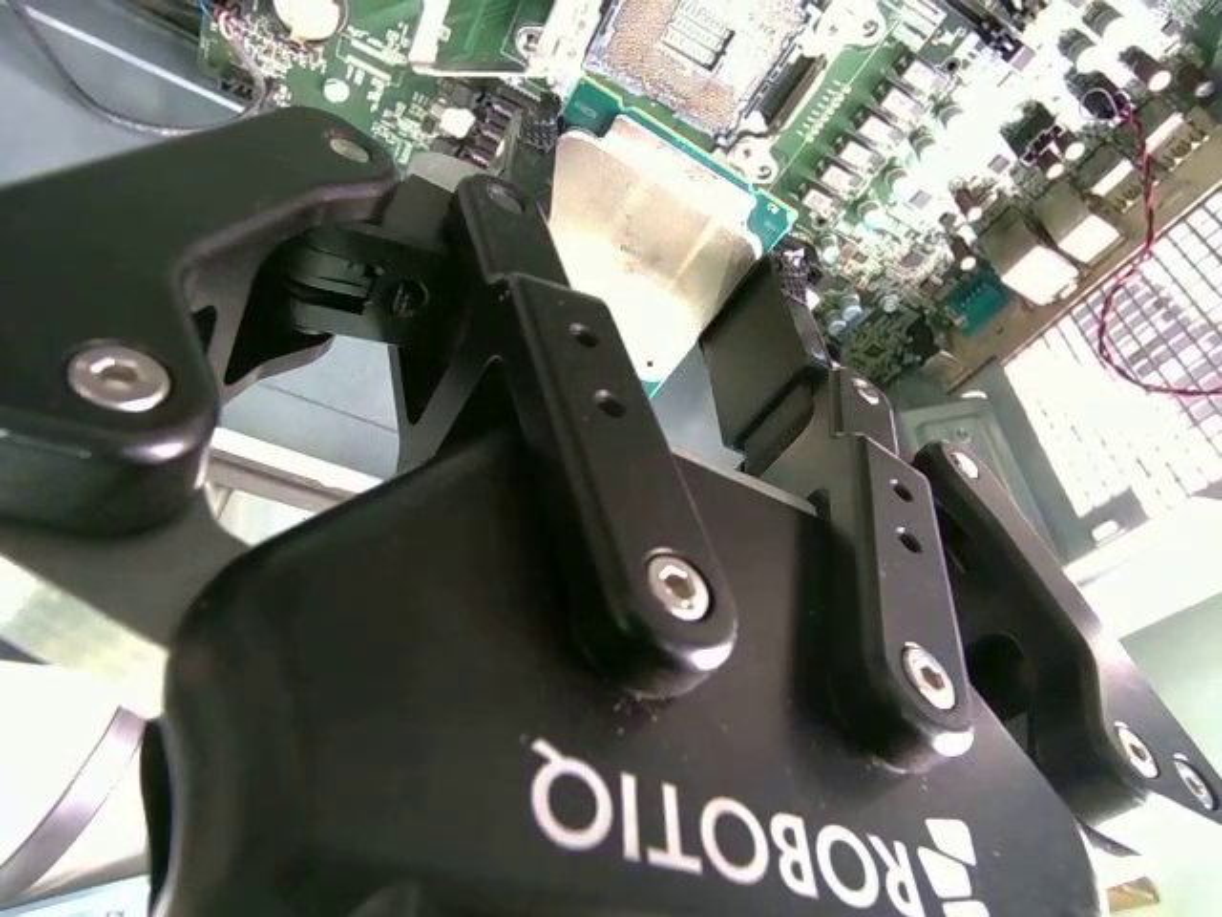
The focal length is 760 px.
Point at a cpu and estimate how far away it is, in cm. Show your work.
Position in the image: (648, 232)
Opposite edges: (556, 161), (722, 299)
Size in pixels = sqrt((722 - 556)^2 + (299 - 161)^2) = 216 px
Actual size ≈ 4.4 cm
Distance = focal length * actual size / size in pixels = 760 * 4.4 / 216 = 15.5 cm
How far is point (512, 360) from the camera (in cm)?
9.3
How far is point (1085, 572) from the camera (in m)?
0.23
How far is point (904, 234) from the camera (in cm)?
29.2
